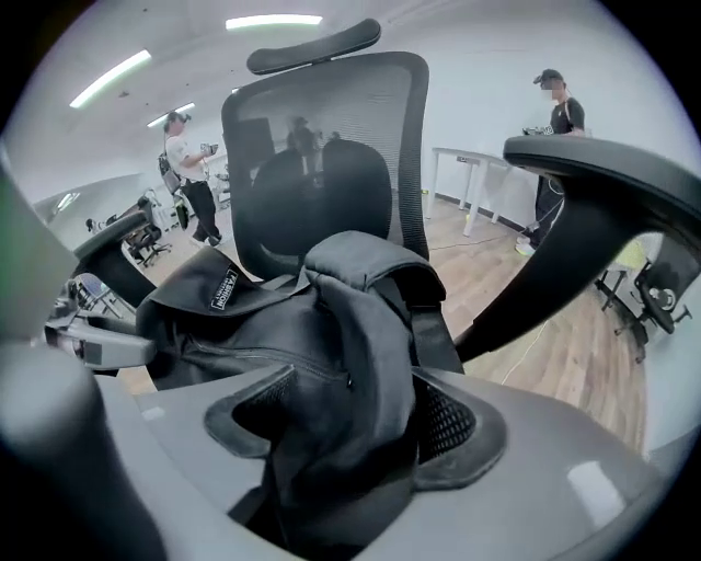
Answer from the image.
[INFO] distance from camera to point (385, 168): 27.8cm.
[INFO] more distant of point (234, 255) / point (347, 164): Point (234, 255).
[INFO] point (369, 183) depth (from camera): 29.2cm.
